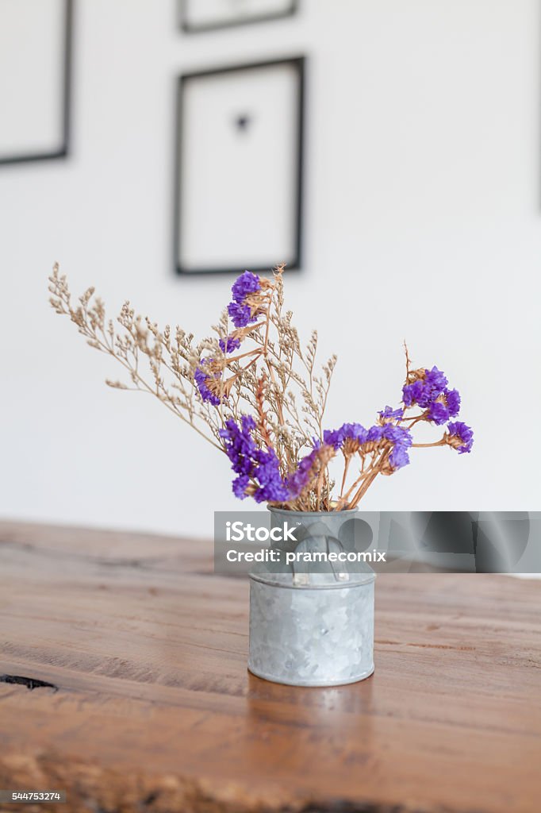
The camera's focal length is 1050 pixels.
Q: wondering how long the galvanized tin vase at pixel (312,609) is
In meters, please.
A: 0.109
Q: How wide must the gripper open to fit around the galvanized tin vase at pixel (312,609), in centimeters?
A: 7.7
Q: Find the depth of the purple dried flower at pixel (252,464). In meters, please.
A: 0.653
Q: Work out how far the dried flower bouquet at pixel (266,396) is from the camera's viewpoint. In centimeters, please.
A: 69.1
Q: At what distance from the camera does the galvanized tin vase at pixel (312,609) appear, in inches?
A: 25.9
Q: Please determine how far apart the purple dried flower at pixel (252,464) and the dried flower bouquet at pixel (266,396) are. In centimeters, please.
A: 5.7
